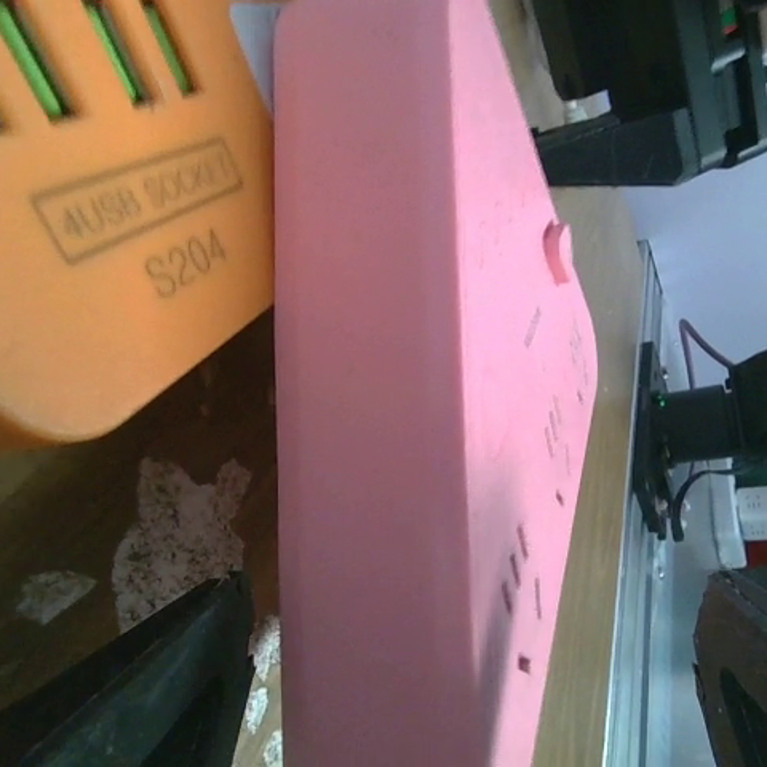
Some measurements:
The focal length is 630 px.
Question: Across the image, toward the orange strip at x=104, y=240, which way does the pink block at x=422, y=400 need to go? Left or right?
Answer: left

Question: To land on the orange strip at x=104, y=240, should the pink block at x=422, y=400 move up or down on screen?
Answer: up

